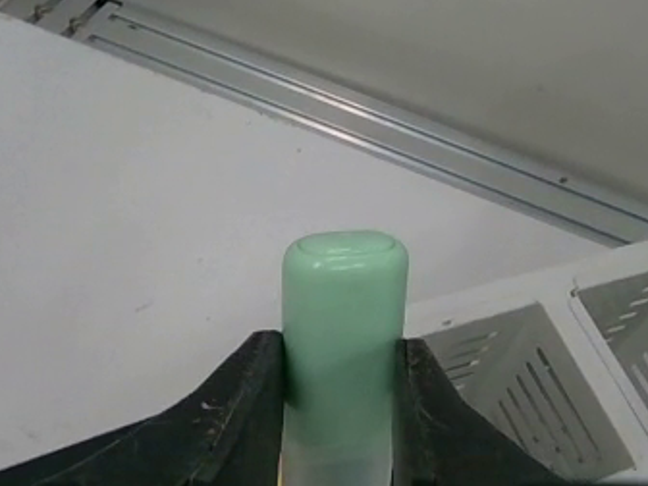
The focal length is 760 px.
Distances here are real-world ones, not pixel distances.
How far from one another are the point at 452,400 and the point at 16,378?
336 mm

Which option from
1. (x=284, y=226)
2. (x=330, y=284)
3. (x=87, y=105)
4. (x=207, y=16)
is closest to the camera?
(x=330, y=284)

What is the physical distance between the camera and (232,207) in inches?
18.92

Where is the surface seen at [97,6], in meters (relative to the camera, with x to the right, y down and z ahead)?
(-0.179, -0.187, 0.610)

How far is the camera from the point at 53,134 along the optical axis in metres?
0.49

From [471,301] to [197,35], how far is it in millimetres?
396

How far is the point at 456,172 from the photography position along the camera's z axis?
0.55 meters

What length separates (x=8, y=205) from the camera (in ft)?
1.50

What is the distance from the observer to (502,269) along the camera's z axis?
18.89 inches

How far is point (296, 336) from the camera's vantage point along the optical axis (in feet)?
0.45

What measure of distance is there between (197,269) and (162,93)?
0.15 metres

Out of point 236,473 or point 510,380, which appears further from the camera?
point 510,380

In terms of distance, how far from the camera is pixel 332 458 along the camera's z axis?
145mm

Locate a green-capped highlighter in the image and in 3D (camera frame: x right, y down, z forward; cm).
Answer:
[338,429], at (0.3, 3.6, 14.3)

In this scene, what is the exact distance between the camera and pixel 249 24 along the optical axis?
0.63 meters

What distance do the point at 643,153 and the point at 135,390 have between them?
431 millimetres

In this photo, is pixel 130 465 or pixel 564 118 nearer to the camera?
pixel 130 465

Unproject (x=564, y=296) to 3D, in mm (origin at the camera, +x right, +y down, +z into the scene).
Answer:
(100, 22, 307)
